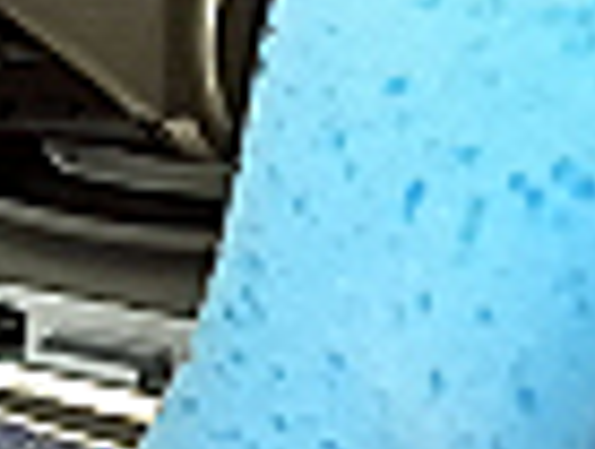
Question: distance camera the spot at pixel (12, 358)
Tell me briefly.
Answer: About 47.5 cm.

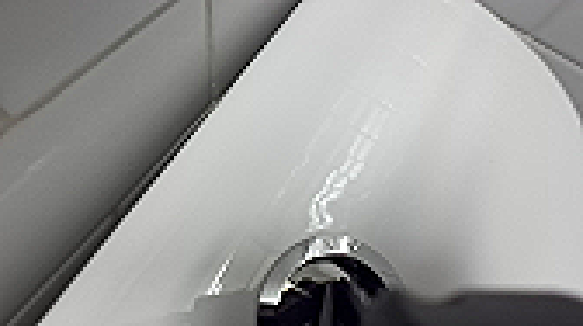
Question: distance camera the spot at pixel (550, 36)
Tell me briefly.
Answer: About 24.6 cm.

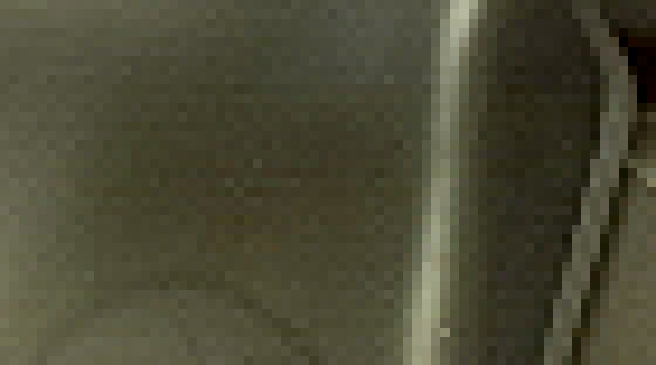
Question: distance camera the spot at pixel (14, 313)
Tell me briefly.
Answer: About 22.2 cm.

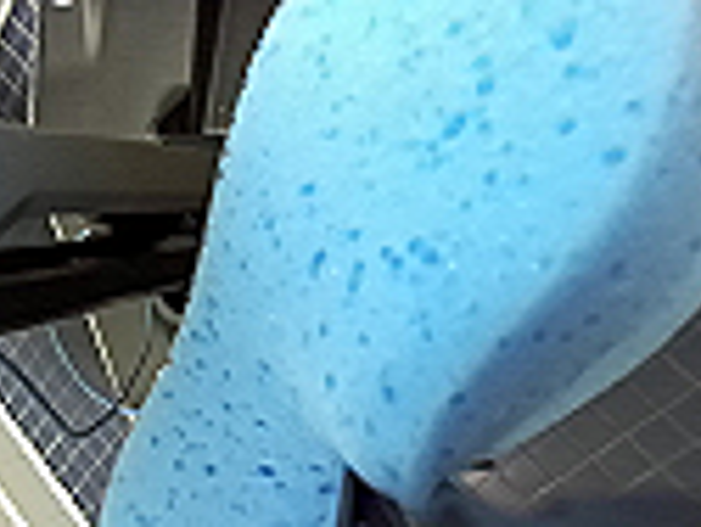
Question: distance camera the spot at pixel (232, 58)
Tell me briefly.
Answer: About 50.2 cm.

